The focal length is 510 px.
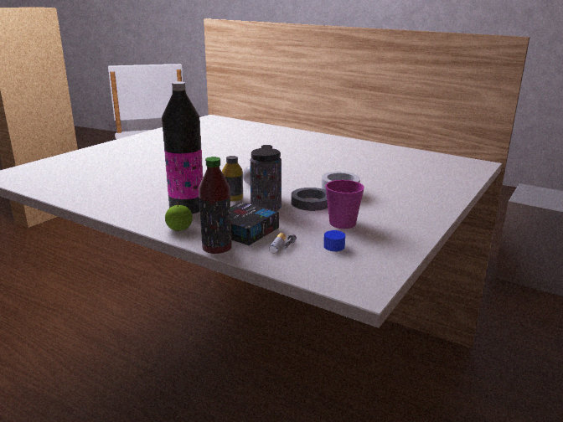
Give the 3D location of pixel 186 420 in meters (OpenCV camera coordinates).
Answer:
(-0.301, 0.665, 1.643)

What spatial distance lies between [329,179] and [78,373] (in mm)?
1160

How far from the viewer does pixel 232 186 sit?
1.338 meters

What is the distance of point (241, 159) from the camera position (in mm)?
1694

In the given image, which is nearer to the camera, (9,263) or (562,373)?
(562,373)

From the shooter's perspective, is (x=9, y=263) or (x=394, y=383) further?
(x=9, y=263)

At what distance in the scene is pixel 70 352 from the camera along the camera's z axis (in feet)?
6.406

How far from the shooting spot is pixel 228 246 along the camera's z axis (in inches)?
42.95

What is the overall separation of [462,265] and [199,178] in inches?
43.52

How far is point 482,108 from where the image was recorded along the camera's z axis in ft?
5.462

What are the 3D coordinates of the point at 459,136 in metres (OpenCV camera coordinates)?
(0.608, -0.256, 1.734)

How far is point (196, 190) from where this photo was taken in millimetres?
1260

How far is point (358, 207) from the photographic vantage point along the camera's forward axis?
1187 mm

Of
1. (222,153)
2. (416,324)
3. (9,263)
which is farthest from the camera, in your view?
(9,263)

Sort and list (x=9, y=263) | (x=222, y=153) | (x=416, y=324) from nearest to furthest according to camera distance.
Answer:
(x=222, y=153) < (x=416, y=324) < (x=9, y=263)

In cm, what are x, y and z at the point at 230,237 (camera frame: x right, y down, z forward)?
(-10.7, 5.6, 109.5)

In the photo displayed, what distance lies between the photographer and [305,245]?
3.669 ft

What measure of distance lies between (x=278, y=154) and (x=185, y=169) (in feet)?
0.734

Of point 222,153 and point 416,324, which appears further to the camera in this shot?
point 416,324

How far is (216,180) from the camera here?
1.031 metres

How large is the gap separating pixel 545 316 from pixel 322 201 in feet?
4.705

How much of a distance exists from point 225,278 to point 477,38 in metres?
1.503

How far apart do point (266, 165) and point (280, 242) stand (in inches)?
8.66
